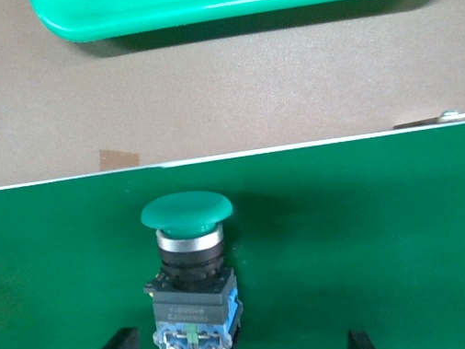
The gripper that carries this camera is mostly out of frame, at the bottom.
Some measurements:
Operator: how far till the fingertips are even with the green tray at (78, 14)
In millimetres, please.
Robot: 75 mm
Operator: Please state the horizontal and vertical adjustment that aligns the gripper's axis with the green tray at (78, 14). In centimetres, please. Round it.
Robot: left 11 cm; up 17 cm
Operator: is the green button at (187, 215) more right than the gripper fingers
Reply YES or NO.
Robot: NO
